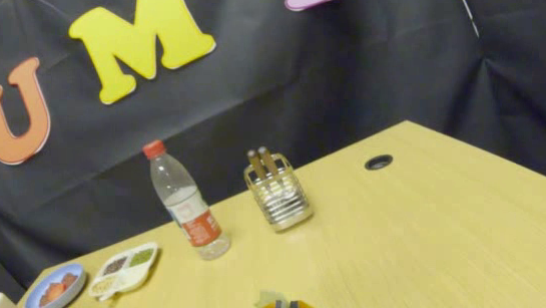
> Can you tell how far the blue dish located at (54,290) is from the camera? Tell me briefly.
Measured from the camera, the blue dish located at (54,290) is 559 millimetres away.
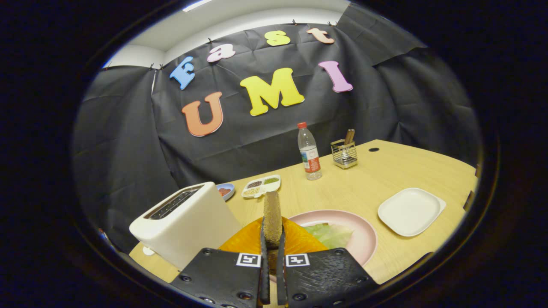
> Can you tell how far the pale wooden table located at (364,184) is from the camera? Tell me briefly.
Measured from the camera, the pale wooden table located at (364,184) is 353 millimetres away.
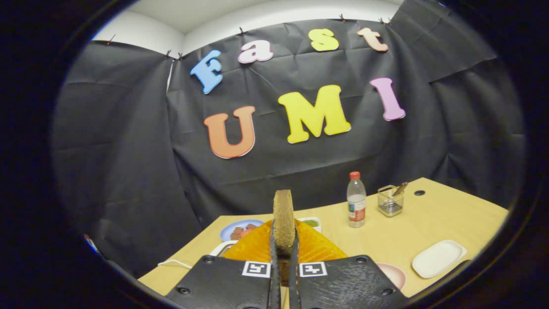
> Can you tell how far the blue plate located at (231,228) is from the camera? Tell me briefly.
Measured from the camera, the blue plate located at (231,228) is 645 millimetres away.
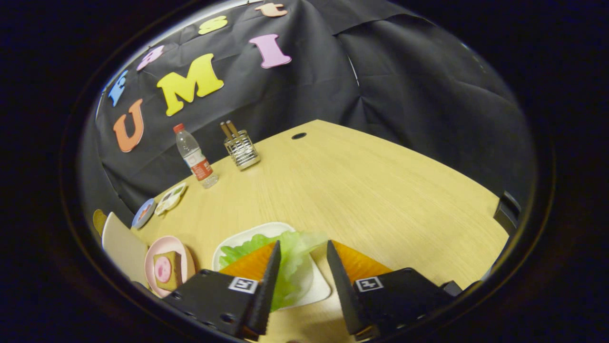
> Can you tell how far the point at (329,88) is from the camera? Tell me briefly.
Measured from the camera, the point at (329,88) is 748 millimetres away.
